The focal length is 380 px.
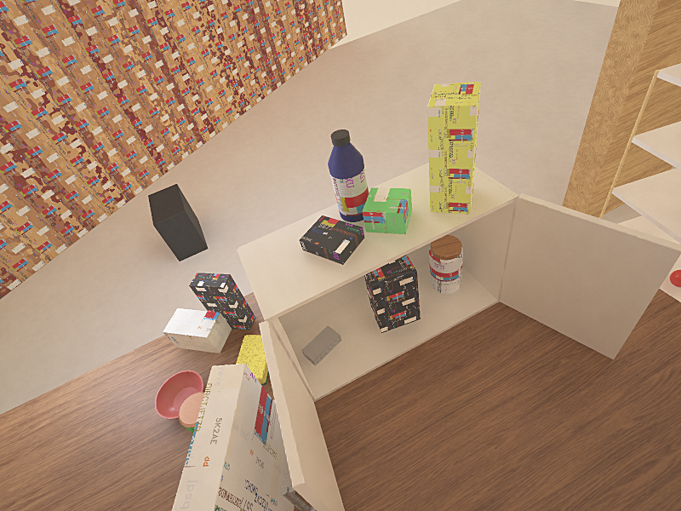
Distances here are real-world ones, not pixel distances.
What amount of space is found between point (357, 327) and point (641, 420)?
1.813 ft

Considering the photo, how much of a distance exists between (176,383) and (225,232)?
1940 mm

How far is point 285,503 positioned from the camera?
638 millimetres

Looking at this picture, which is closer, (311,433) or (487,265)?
(311,433)

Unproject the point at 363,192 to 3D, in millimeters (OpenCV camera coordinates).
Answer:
(41, -111, 670)

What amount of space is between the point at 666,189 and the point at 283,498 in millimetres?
1560

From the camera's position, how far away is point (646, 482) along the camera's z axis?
0.608 m

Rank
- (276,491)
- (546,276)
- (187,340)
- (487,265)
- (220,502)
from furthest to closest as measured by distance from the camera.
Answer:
(187,340)
(487,265)
(546,276)
(276,491)
(220,502)

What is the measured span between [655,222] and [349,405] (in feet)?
3.942

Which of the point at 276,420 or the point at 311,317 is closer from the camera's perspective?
the point at 276,420

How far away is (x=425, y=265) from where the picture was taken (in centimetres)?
99.4

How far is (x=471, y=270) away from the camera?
3.067 feet

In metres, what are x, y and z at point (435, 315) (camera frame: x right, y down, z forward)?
(0.219, 0.139, 0.884)

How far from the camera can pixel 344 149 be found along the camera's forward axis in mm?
617

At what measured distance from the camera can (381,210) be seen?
638 millimetres

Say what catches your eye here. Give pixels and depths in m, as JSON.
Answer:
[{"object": "bottle", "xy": [347, 177], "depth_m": 0.636}, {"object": "box", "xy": [332, 239], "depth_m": 0.644}, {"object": "bowl", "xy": [177, 393], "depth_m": 0.875}, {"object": "jar", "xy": [446, 264], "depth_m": 0.838}]

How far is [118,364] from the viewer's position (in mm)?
968

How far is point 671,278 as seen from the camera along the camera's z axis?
1299 millimetres
